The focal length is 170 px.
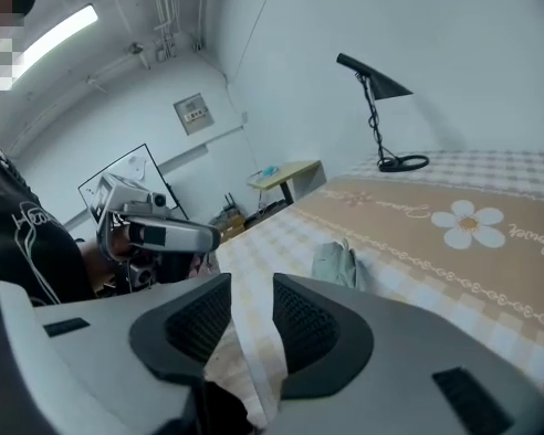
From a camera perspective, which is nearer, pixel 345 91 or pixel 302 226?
pixel 302 226

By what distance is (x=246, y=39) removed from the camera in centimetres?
111.0

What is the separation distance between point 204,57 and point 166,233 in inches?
121.51

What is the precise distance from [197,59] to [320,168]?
252.4 centimetres

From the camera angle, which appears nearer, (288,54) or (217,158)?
(288,54)

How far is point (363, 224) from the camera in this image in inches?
17.38

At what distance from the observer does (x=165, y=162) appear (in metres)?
2.054

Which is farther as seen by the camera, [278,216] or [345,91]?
[345,91]

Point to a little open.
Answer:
(252,282)

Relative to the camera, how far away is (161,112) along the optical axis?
1788 mm

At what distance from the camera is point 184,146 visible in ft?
6.804

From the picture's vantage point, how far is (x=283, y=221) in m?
0.654

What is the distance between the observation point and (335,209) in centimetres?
57.2

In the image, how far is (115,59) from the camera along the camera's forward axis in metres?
0.991

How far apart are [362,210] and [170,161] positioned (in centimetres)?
249.5

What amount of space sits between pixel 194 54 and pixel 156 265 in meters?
3.142

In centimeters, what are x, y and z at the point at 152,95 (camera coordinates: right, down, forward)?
(-171.6, -174.8, 164.4)

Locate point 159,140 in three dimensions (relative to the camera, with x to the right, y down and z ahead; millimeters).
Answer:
(-1602, -1078, 1903)
